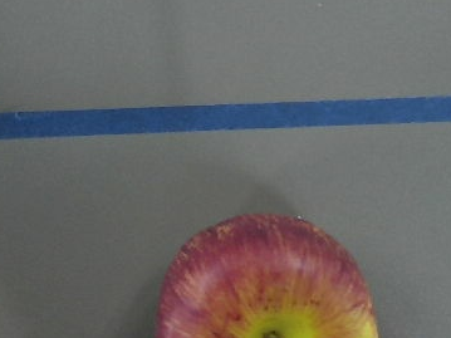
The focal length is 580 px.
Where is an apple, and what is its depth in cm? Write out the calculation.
Position in the image: (266, 318)
Edge pixels: (156, 334), (371, 298)
Apparent size = √((371 - 156)² + (334 - 298)²) = 218 px
Actual size ≈ 6.1 cm
Depth = focal length · actual size / apparent size = 580 · 6.1 / 218 = 16.2 cm
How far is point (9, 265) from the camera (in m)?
0.21
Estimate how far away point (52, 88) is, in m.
0.21
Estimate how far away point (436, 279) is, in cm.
22.1
